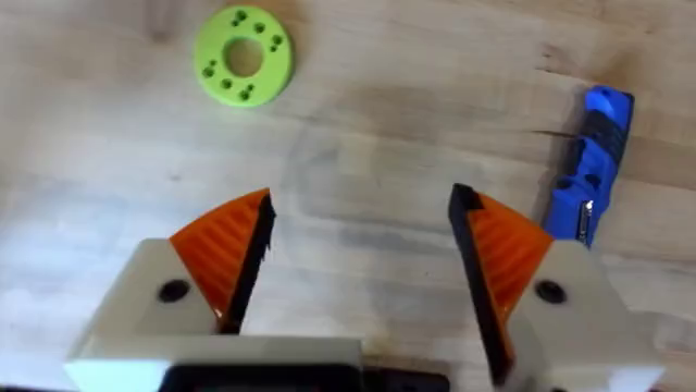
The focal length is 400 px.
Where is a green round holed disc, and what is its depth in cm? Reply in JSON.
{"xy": [240, 22], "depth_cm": 36.2}
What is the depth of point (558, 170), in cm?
42.0
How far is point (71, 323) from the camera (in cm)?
41.5
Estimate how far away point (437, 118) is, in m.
0.404
